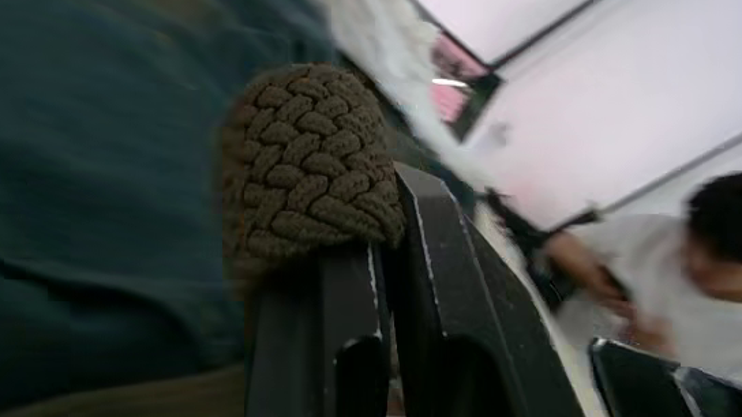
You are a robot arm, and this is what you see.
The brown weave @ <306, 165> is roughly 2.4 centimeters across.
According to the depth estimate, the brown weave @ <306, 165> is 7.2 centimeters from the camera.
